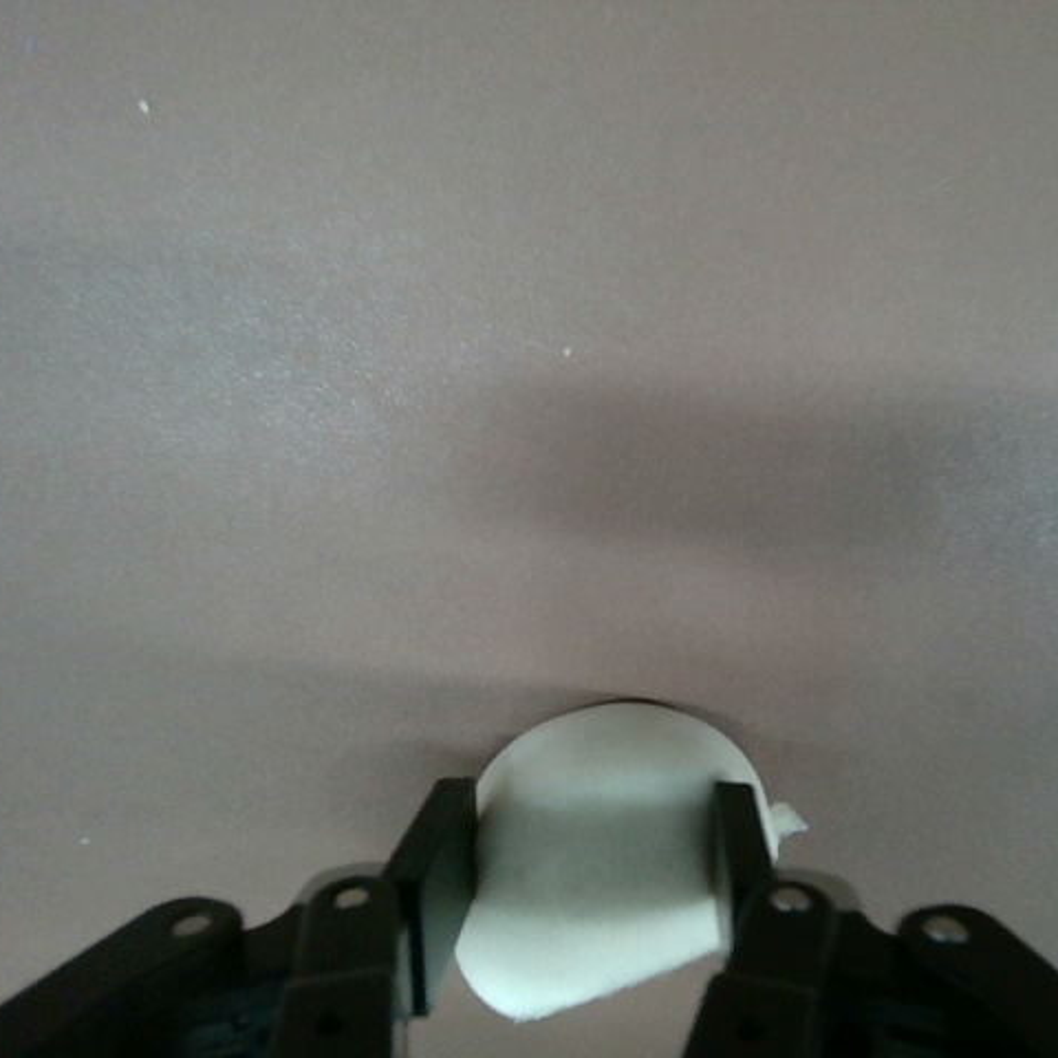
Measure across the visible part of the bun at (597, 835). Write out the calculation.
Real span ~ 5.0 cm
Endpoints: (552, 719), (653, 978)
Apparent span = sqrt((653 - 552)**2 + (978 - 719)**2) = 278 px
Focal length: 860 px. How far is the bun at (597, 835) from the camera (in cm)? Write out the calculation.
Distance = focal length * real span / apparent span = 860 * 5.0 / 278 = 15.5 cm
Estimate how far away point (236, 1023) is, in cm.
10.4
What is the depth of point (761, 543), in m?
0.172
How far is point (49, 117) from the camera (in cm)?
15.5
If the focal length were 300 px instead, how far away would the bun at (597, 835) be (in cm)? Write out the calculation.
Distance = focal length * real span / apparent span = 300 * 5.0 / 278 = 5.4 cm
